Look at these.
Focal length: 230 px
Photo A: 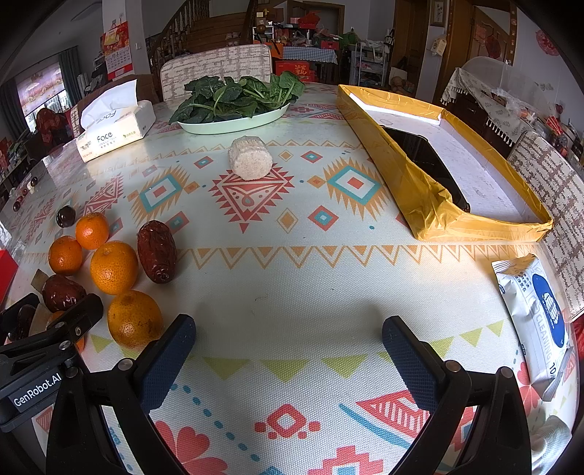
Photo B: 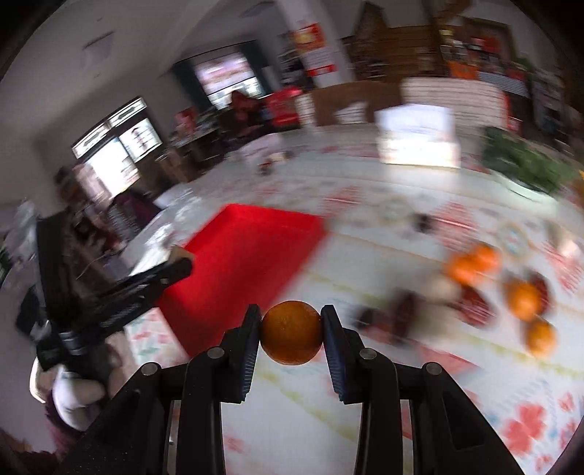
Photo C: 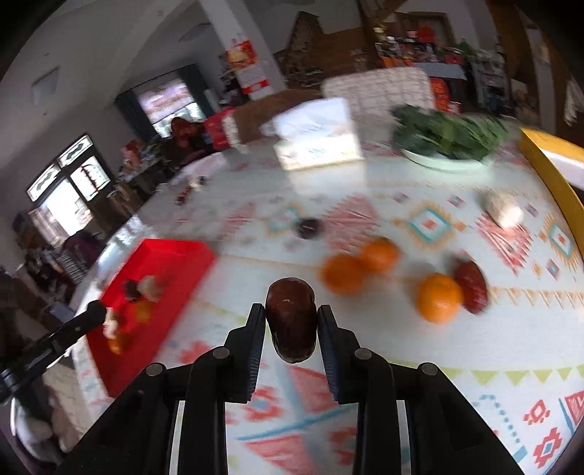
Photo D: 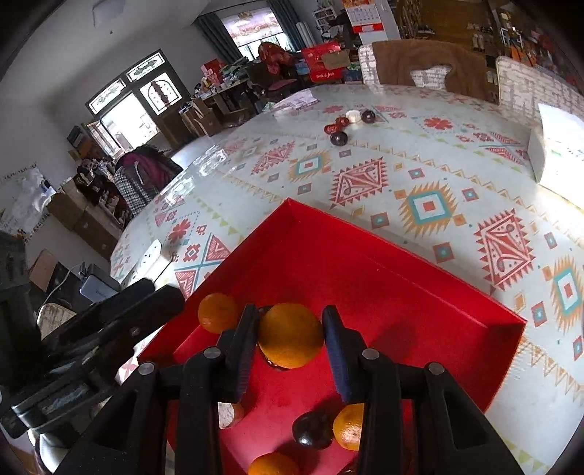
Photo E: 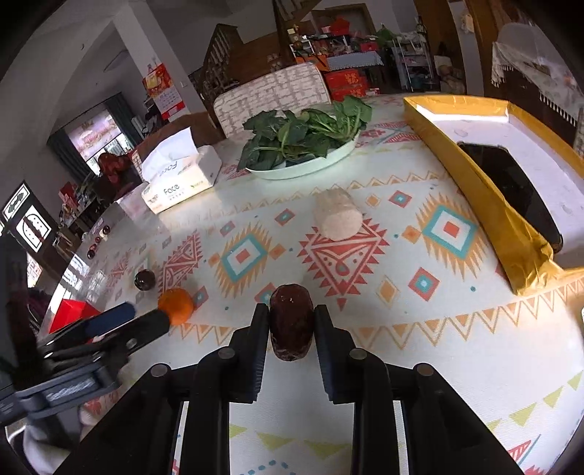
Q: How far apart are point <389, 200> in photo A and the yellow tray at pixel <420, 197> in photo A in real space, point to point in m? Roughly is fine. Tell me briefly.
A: Looks like 0.04 metres.
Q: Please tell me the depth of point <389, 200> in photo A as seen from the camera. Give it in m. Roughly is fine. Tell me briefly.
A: 0.18 metres, roughly.
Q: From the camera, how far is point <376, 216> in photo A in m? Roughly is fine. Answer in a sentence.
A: I'd estimate 0.17 metres.
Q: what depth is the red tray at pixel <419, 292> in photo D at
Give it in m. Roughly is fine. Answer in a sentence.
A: It's roughly 0.15 metres from the lens.
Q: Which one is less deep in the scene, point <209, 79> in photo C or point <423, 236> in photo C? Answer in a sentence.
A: Point <423, 236> in photo C is the nearer one.
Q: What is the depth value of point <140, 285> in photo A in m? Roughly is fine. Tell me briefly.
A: 0.13 metres.
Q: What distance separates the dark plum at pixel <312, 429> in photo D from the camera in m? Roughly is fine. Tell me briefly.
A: Looks like 0.11 metres.
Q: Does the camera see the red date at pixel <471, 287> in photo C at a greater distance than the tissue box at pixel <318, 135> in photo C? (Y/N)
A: N
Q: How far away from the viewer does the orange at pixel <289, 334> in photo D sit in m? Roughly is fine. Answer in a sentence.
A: The orange at pixel <289, 334> in photo D sits about 0.10 metres away.
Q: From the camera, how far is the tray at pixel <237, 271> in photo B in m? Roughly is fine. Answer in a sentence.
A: It's roughly 0.33 metres from the lens.
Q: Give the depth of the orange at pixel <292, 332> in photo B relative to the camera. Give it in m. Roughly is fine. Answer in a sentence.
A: The depth is 0.10 metres.
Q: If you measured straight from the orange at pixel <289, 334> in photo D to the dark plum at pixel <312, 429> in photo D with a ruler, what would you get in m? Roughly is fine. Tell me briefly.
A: Close to 0.07 metres.
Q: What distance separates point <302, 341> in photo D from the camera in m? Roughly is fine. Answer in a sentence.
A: I'd estimate 0.10 metres.
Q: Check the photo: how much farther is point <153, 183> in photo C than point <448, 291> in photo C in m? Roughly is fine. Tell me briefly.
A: About 3.54 metres.
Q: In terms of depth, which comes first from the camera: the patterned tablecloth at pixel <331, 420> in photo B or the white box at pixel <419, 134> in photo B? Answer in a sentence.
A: The patterned tablecloth is closer to the camera.
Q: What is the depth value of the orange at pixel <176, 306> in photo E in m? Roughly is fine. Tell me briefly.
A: About 0.17 metres.
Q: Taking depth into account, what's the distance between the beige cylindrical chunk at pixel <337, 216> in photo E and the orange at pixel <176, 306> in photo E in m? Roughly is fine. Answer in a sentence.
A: It's about 0.15 metres.
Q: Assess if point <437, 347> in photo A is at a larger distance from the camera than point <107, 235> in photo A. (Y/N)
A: N
